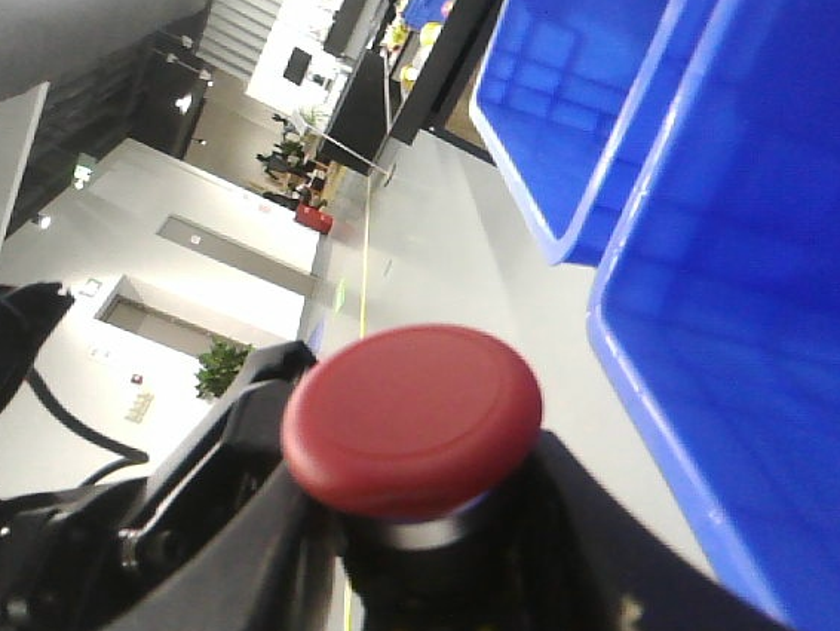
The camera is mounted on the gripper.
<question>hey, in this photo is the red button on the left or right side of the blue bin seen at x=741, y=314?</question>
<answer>left</answer>
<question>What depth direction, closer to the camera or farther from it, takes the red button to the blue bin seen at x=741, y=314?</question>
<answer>farther</answer>
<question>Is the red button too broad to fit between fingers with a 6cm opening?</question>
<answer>no</answer>
